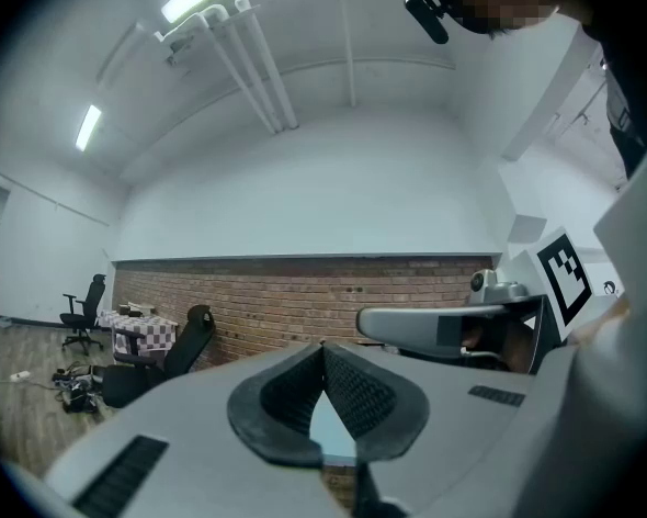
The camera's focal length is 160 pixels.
If you measured from the camera, would the spot at (174,207) or the spot at (347,302) be closer?
Options: the spot at (174,207) | the spot at (347,302)
the spot at (347,302)
What distance is the brick wall at (286,302) from the camera at?
Options: 0.180 meters | 1.186 meters | 0.633 meters | 0.337 meters
1.186 meters
What's the depth of the spot at (417,217) in this frame?
Options: 1.013 meters | 1.732 meters
1.013 meters
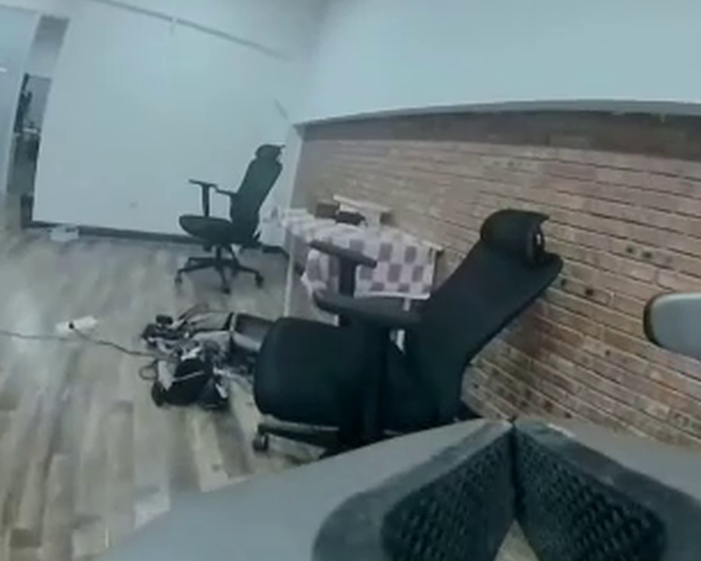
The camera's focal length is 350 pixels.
If you measured from the camera, would the spot at (506,40) or the spot at (414,210) be closer?
Options: the spot at (414,210) | the spot at (506,40)
the spot at (506,40)
What distance is the spot at (525,219) from the camera at?
Options: 0.501 meters | 0.994 meters
0.994 meters
What's the depth of the spot at (230,237) in this frame?
Options: 2.915 meters | 1.551 meters | 5.477 meters | 10.293 meters
2.915 meters
